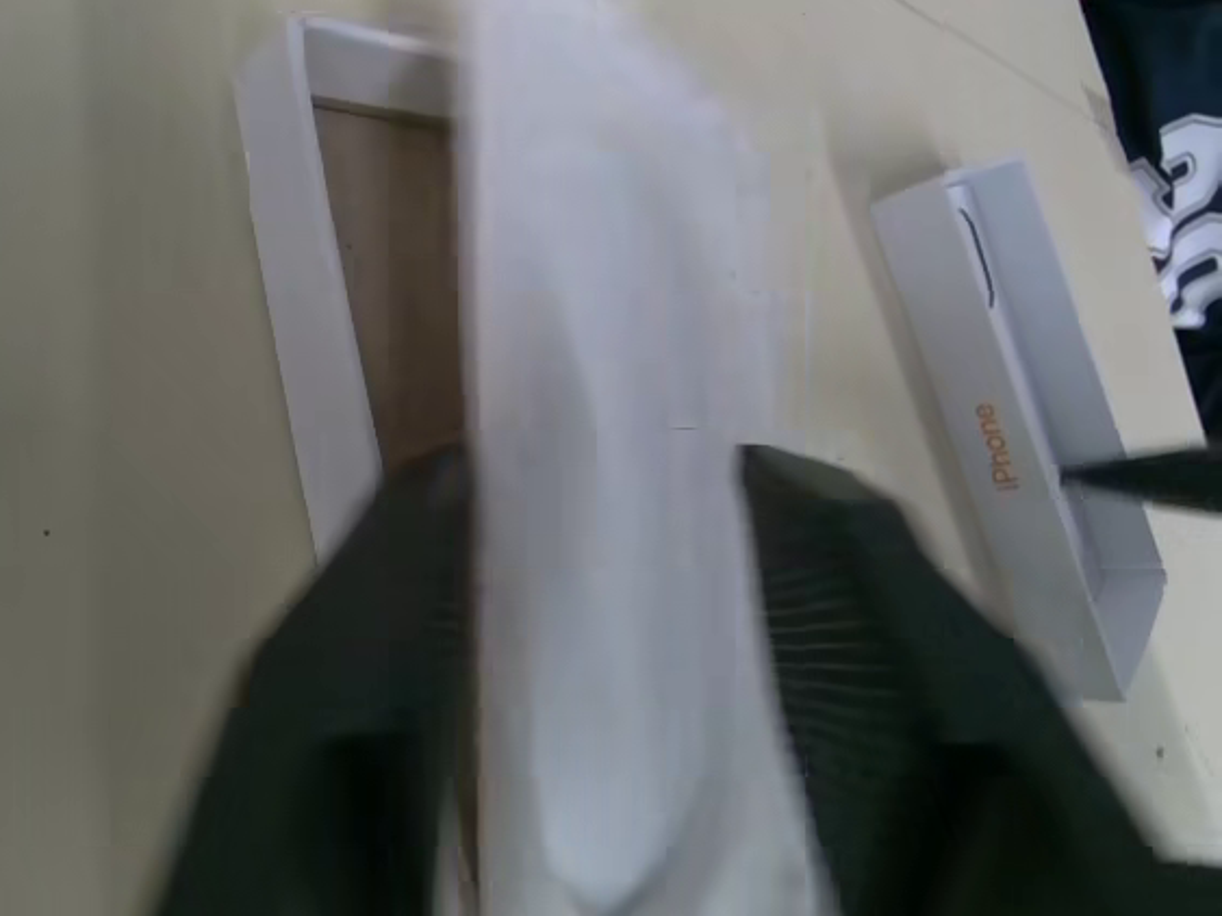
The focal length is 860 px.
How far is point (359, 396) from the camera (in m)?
0.121
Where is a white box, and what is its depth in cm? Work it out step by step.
Position in the image: (964, 237)
Edge pixels: (943, 177), (1123, 689)
Span in pixels = √((1123 - 943)² + (689 - 177)²) = 543 px
True span ≈ 18.5 cm
Depth = focal length · true span / span in pixels = 860 · 18.5 / 543 = 29.3 cm
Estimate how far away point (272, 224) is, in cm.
13.2
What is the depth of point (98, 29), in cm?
12.4
